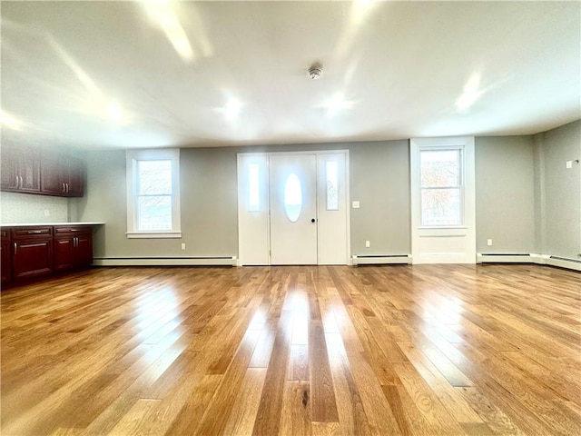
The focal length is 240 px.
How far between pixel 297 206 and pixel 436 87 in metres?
2.79

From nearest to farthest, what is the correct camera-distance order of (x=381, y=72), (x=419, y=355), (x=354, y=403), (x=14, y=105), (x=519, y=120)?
(x=354, y=403)
(x=419, y=355)
(x=381, y=72)
(x=14, y=105)
(x=519, y=120)

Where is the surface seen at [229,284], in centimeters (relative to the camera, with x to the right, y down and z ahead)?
(-85, 93, 332)

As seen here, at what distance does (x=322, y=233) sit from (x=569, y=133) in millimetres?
4271

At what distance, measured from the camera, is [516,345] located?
5.33 ft

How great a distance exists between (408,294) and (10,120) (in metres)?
5.64

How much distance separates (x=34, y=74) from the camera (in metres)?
2.23

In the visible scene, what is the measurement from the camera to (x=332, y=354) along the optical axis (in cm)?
154

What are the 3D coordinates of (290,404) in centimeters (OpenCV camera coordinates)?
(0, 88, 112)

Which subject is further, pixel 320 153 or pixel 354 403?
pixel 320 153

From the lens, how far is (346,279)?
139 inches

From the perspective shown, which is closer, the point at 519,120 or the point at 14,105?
the point at 14,105

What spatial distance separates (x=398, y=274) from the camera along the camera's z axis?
12.3ft

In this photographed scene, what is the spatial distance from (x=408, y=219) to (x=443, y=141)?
5.28ft

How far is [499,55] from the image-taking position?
2.06 m

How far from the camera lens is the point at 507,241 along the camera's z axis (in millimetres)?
4461

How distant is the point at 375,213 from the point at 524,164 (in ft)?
9.39

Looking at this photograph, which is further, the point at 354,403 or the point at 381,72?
the point at 381,72

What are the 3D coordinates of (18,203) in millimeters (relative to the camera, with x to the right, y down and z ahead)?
(-4602, -254, 4031)

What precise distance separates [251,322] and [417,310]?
156 cm

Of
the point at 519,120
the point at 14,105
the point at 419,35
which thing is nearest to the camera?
the point at 419,35

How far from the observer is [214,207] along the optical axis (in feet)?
15.7

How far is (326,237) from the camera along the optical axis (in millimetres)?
4637
